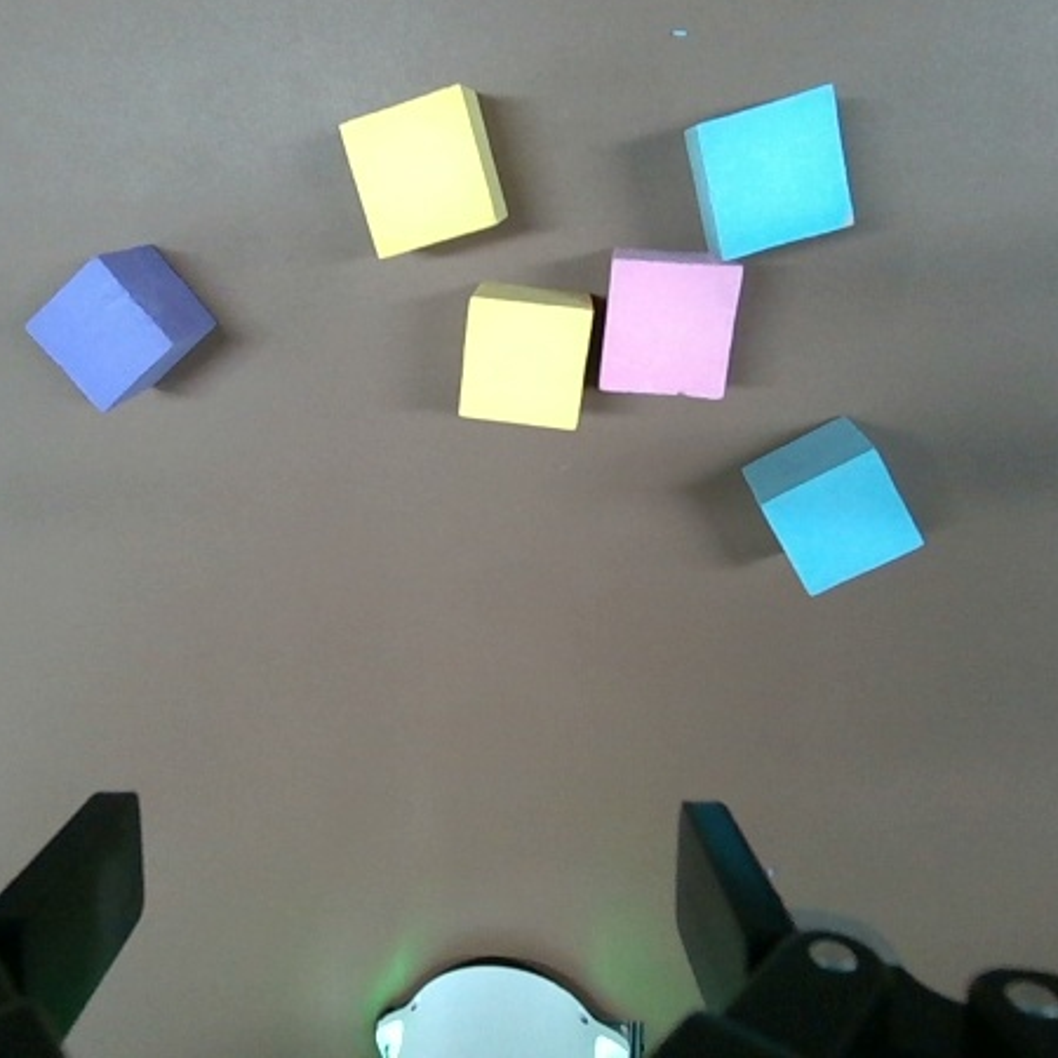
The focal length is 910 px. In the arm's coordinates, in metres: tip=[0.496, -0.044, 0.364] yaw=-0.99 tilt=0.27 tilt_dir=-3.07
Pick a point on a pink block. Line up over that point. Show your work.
Pink block: pixel (673, 304)
Going straight down, the gripper lands at: (535, 406)
Error right in the image: about 0.068 m
Error up in the image: about 0.063 m
Image right, in the arm's axes = (cos(yaw), sin(yaw)) = (cos(-0.99), sin(-0.99)) = (0.549, -0.836)
Image up, in the arm's axes = (-sin(yaw), cos(yaw)) = (0.836, 0.549)
Move = error right * image right + error up * image up = 0.068 * (0.549, -0.836) + 0.063 * (0.836, 0.549) = (0.090, -0.022) m
Goal = tip + move = (0.496, -0.044) + (0.090, -0.022) = (0.586, -0.066) m
Length of the move = sqrt(0.090^2 + (-0.022)^2) = 0.093 m
Lined up already (within 0.02 m)? 0.093 >= 0.02, so no
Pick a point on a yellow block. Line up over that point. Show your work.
Yellow block: pixel (422, 153)
Going straight down, the gripper lands at: (535, 406)
Error right in the image: about -0.049 m
Error up in the image: about 0.131 m
Image right, in the arm's axes = (cos(yaw), sin(yaw)) = (cos(-0.99), sin(-0.99)) = (0.549, -0.836)
Image up, in the arm's axes = (-sin(yaw), cos(yaw)) = (0.836, 0.549)
Move = error right * image right + error up * image up = -0.049 * (0.549, -0.836) + 0.131 * (0.836, 0.549) = (0.083, 0.113) m
Goal = tip + move = (0.496, -0.044) + (0.083, 0.113) = (0.579, 0.069) m
Length of the move = sqrt(0.083^2 + 0.113^2) = 0.140 m
Lined up already (within 0.02 m)? 0.140 >= 0.02, so no
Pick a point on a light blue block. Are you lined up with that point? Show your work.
Light blue block: pixel (767, 163)
Going straight down, the gripper lands at: (535, 406)
Error right in the image: about 0.106 m
Error up in the image: about 0.124 m
Image right, in the arm's axes = (cos(yaw), sin(yaw)) = (cos(-0.99), sin(-0.99)) = (0.549, -0.836)
Image up, in the arm's axes = (-sin(yaw), cos(yaw)) = (0.836, 0.549)
Move = error right * image right + error up * image up = 0.106 * (0.549, -0.836) + 0.124 * (0.836, 0.549) = (0.162, -0.021) m
Goal = tip + move = (0.496, -0.044) + (0.162, -0.021) = (0.658, -0.065) m
Length of the move = sqrt(0.162^2 + (-0.021)^2) = 0.163 m
Lined up (within 0.02 m)? 0.163 >= 0.02, so no
